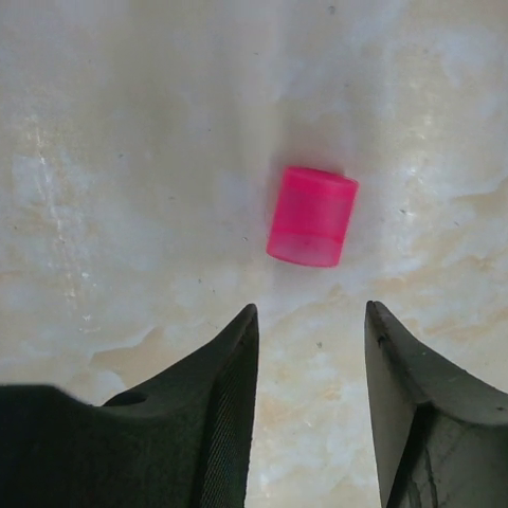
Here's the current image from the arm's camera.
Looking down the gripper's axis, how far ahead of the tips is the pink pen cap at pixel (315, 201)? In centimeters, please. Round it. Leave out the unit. 3
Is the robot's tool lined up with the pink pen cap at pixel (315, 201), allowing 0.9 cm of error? no
